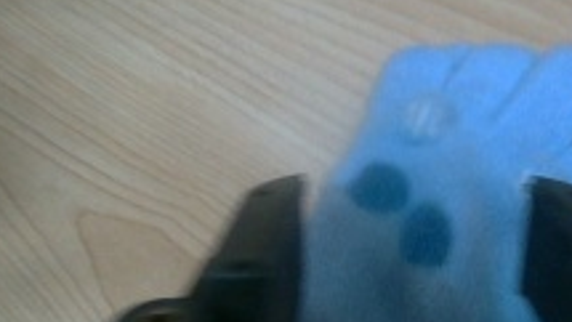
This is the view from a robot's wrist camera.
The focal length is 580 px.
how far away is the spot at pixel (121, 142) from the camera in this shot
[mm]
175 millimetres
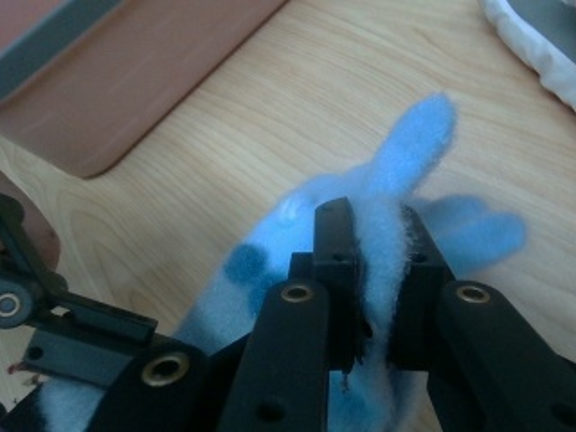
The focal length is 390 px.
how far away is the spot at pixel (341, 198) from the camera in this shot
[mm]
107 millimetres
